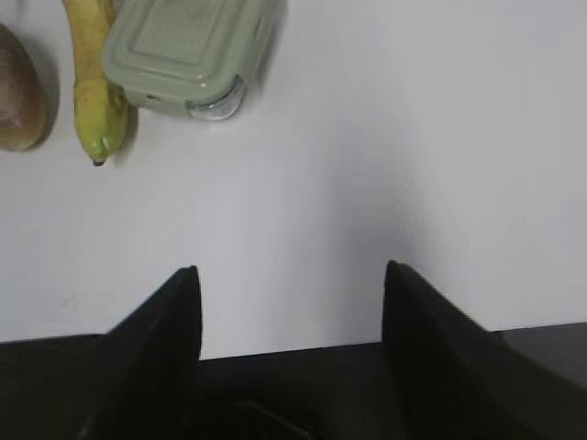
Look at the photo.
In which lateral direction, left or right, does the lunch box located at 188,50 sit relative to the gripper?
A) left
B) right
A) left
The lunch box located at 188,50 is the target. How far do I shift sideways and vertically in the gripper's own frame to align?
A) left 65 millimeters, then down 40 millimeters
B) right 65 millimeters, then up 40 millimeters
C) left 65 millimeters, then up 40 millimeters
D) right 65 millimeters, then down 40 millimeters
C) left 65 millimeters, then up 40 millimeters
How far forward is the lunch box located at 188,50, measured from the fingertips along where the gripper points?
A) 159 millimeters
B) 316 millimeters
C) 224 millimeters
C) 224 millimeters
